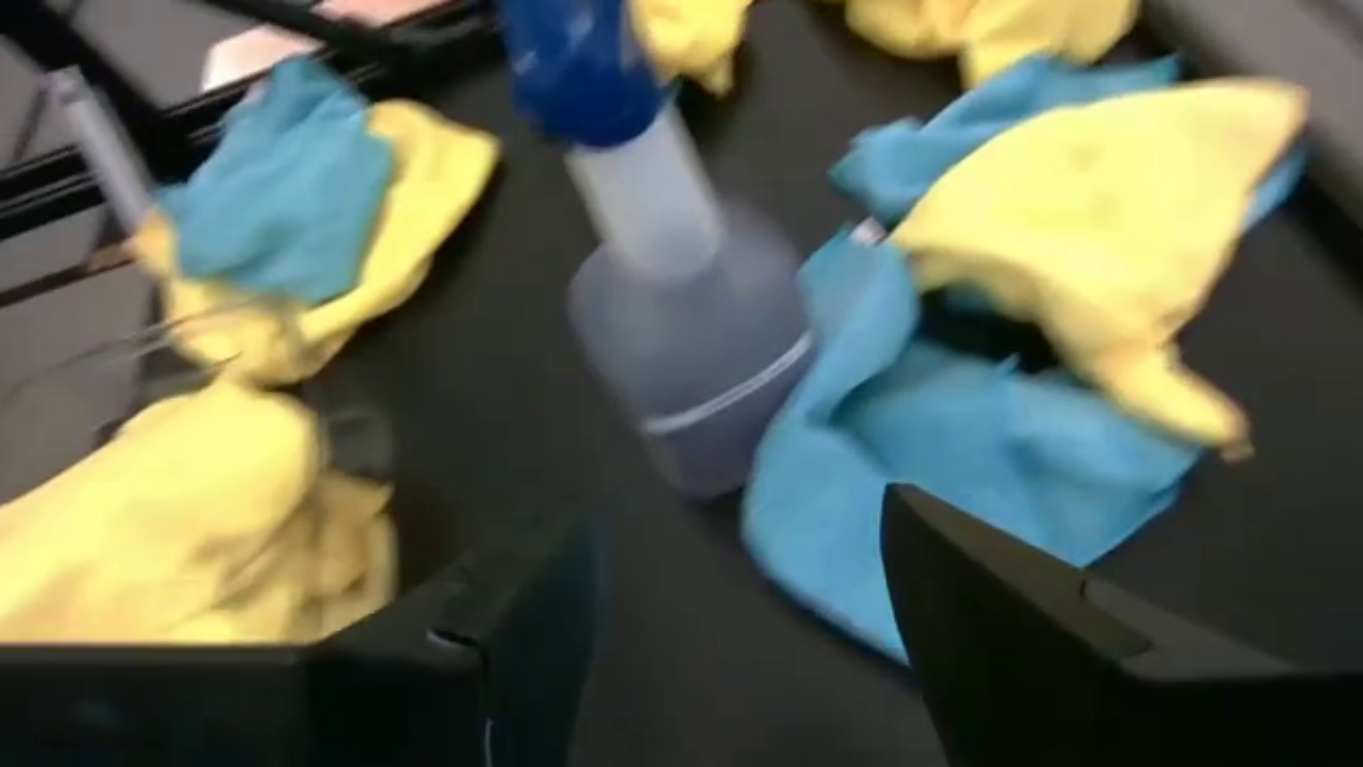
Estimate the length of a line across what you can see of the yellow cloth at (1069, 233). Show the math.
Actual size: about 16.1 cm
Opposite edges: (915, 206), (1228, 261)
Size in the image = sqrt((1228 - 915)^2 + (261 - 206)^2) = 318 px
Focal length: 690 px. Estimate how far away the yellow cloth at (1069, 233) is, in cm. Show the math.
Depth = focal length * actual size / size in the image = 690 * 16.1 / 318 = 34.9 cm
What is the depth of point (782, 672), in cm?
32.0
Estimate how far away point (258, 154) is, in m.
0.53
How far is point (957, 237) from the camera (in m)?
0.32
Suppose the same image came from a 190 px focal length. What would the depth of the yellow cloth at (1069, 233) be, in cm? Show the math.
Depth = focal length * actual size / size in the image = 190 * 16.1 / 318 = 9.6 cm
